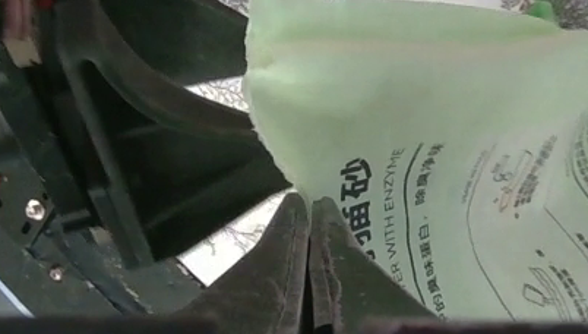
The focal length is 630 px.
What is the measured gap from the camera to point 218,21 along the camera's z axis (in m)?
0.255

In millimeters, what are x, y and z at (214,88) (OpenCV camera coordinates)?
(-49, -49, 391)

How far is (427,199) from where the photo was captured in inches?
6.09

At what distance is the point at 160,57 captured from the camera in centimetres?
26.0

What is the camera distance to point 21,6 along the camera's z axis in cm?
17.1

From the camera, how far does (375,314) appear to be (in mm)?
80

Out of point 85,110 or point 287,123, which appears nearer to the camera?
point 287,123

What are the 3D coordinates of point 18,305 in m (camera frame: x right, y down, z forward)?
(-0.211, 0.105, 0.497)

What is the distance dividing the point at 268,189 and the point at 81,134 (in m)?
0.073

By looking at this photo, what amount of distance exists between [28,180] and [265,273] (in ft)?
1.374

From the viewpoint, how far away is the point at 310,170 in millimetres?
136

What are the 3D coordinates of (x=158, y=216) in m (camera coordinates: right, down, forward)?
(-0.044, 0.016, 0.212)

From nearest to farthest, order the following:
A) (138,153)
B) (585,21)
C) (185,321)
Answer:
(185,321)
(138,153)
(585,21)

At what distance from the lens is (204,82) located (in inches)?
10.97

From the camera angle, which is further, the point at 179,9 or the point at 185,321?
the point at 179,9

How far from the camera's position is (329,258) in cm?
10.2

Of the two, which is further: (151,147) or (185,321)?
(151,147)

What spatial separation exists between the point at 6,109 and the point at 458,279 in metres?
0.129

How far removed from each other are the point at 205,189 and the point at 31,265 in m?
0.323

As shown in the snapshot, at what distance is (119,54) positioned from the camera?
16.5 cm

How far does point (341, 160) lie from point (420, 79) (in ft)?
0.096

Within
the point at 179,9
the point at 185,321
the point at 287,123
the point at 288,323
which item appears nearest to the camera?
the point at 185,321

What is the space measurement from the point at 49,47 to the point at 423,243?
11.2cm
